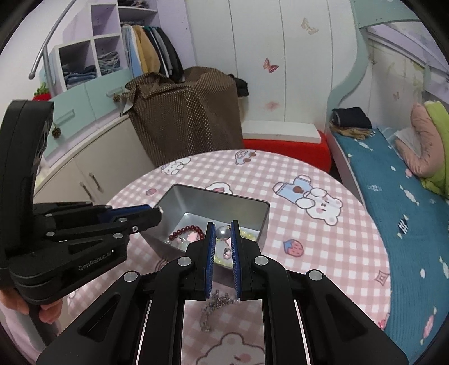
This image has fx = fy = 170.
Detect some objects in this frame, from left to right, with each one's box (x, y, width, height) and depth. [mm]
- brown cloth: [123, 67, 120, 100], 831 mm
- gray metal box: [141, 184, 129, 102], 283 mm
- red bead bracelet: [169, 225, 36, 16], 261 mm
- folded dark clothing: [228, 74, 21, 23], 1162 mm
- red storage box: [244, 131, 87, 42], 1141 mm
- brown cloth: [330, 123, 41, 17], 938 mm
- folded dark clothing: [331, 107, 41, 22], 937 mm

